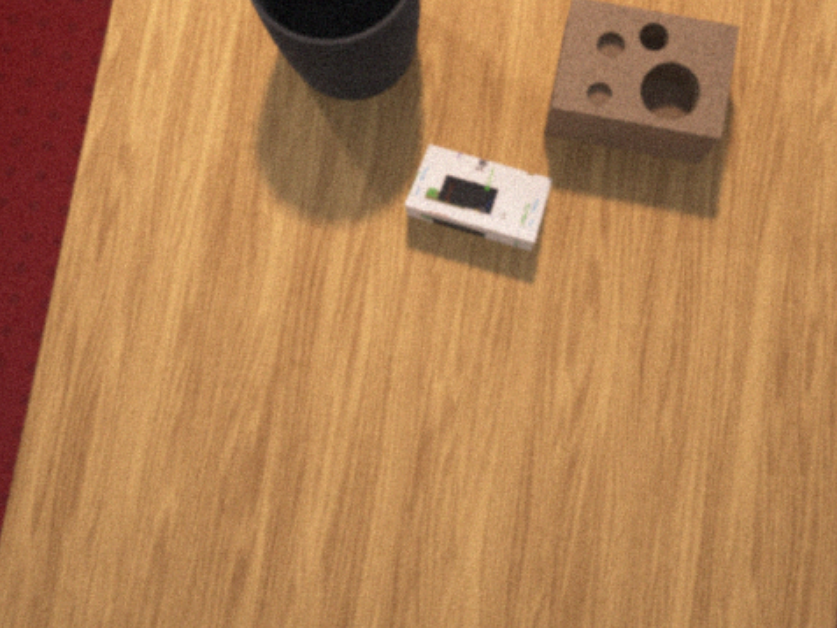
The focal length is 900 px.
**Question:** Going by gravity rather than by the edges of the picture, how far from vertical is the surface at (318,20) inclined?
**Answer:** 90 deg

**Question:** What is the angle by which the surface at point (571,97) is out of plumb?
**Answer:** 90 deg

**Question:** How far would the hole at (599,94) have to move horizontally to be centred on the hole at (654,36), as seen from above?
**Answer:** 0.051 m

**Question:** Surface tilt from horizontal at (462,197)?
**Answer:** 29 deg

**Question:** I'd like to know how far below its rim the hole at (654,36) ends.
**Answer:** 0.023 m

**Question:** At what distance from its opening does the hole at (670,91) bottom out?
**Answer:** 0.028 m

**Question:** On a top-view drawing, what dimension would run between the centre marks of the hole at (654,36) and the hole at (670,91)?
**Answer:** 0.037 m

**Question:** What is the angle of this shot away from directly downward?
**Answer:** 7 deg

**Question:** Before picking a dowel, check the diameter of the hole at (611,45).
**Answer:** 0.018 m

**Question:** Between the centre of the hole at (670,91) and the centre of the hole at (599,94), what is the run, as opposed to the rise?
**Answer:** 0.044 m

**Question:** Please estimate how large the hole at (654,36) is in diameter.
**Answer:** 0.019 m

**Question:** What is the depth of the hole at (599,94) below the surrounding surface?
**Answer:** 0.006 m

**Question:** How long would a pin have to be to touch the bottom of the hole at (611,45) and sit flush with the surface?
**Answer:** 0.008 m

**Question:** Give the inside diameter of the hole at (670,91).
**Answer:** 0.038 m

